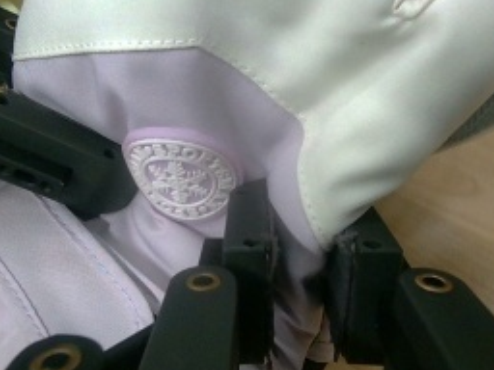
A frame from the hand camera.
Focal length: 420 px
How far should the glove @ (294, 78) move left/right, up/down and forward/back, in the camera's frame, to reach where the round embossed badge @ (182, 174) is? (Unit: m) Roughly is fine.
Left 0.02 metres, down 0.02 metres, forward 0.01 metres
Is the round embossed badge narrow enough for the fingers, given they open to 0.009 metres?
Nope
